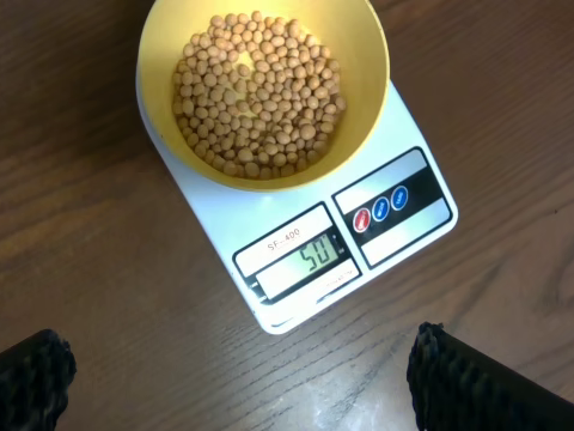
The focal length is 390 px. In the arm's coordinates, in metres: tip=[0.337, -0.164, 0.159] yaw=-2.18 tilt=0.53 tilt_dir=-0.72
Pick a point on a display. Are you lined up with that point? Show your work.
Display: pixel (306, 254)
Where the gripper would land: (225, 285)
Error right in the image ≈ 0.051 m
Error up in the image ≈ 0.022 m
Image right, in the arm's axes = (cos(yaw), sin(yaw)) = (cos(-2.18), sin(-2.18)) = (-0.572, -0.820)
Image up, in the arm's axes = (-sin(yaw), cos(yaw)) = (0.820, -0.572)
Move = error right × image right + error up × image up = 0.051 × (-0.572, -0.820) + 0.022 × (0.820, -0.572) = (-0.011, -0.054) m
Goal = tip + move = (0.337, -0.164) + (-0.011, -0.054) = (0.326, -0.218) m
Length of the move = √((-0.011)² + (-0.054)²) = 0.055 m
Lined up (within 0.02 m)? 0.055 ≥ 0.02, so no
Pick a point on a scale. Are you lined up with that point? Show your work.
Scale: pixel (408, 132)
Where the gripper would land: (225, 285)
Error right in the image ≈ 0.115 m
Error up in the image ≈ 0.101 m
Image right, in the arm's axes = (cos(yaw), sin(yaw)) = (cos(-2.18), sin(-2.18)) = (-0.572, -0.820)
Image up, in the arm's axes = (-sin(yaw), cos(yaw)) = (0.820, -0.572)
Move = error right × image right + error up × image up = 0.115 × (-0.572, -0.820) + 0.101 × (0.820, -0.572) = (0.017, -0.152) m
Goal = tip + move = (0.337, -0.164) + (0.017, -0.152) = (0.354, -0.316) m
Length of the move = √(0.017² + (-0.152)²) = 0.153 m
Lined up (within 0.02 m)? 0.153 ≥ 0.02, so no
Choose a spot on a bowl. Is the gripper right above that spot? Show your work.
Bowl: pixel (360, 66)
Where the gripper would land: (225, 285)
Error right in the image ≈ 0.069 m
Error up in the image ≈ 0.124 m
Image right, in the arm's axes = (cos(yaw), sin(yaw)) = (cos(-2.18), sin(-2.18)) = (-0.572, -0.820)
Image up, in the arm's axes = (-sin(yaw), cos(yaw)) = (0.820, -0.572)
Move = error right × image right + error up × image up = 0.069 × (-0.572, -0.820) + 0.124 × (0.820, -0.572) = (0.062, -0.128) m
Goal = tip + move = (0.337, -0.164) + (0.062, -0.128) = (0.399, -0.292) m
Length of the move = √(0.062² + (-0.128)²) = 0.142 m
Lined up (within 0.02 m)? 0.142 ≥ 0.02, so no
